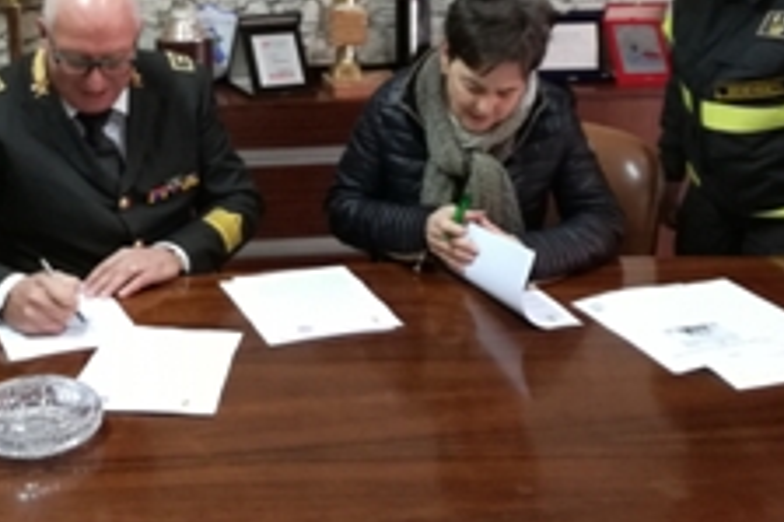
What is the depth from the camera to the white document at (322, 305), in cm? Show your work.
Opposite edges: (220, 284), (401, 324)
Actual size parallel to the image plane ≈ 30.7 cm
Size in the image = sqrt((401 - 220)^2 + (324 - 284)^2) = 185 px
Focal length ≈ 1220 px
Distance from the camera = focal length * actual size / size in the image = 1220 * 30.7 / 185 = 202.5 cm
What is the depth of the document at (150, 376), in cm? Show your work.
Opposite edges: (81, 371), (227, 378)
Actual size parallel to the image plane ≈ 21.1 cm
Size in the image = sqrt((227 - 81)^2 + (378 - 371)^2) = 146 px
Distance from the camera = focal length * actual size / size in the image = 1220 * 21.1 / 146 = 176.3 cm
